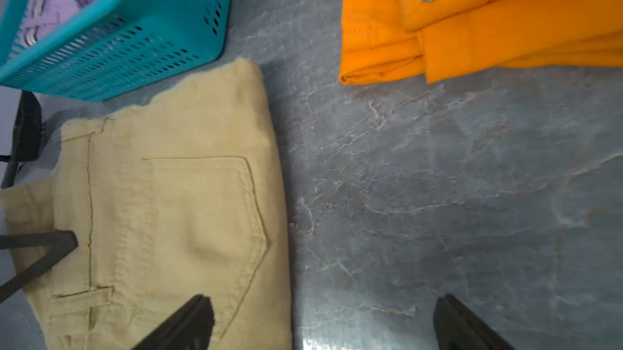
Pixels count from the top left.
Move the jaws to point at the basket seen at (150, 31): how far each way?
Options: left by 14.6 cm, up by 10.2 cm | right by 14.6 cm, up by 10.2 cm | left by 14.6 cm, down by 10.2 cm | right by 14.6 cm, down by 10.2 cm
left by 14.6 cm, up by 10.2 cm
